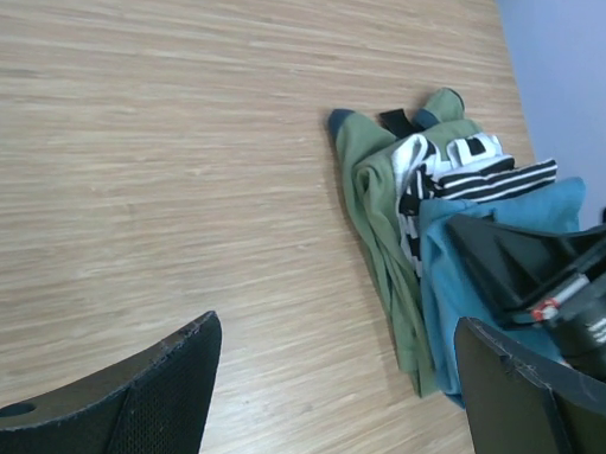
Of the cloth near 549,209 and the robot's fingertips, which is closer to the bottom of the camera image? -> the robot's fingertips
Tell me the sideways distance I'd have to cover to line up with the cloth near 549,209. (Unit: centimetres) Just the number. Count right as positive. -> 17.9
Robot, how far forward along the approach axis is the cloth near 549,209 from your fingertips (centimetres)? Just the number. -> 22.1
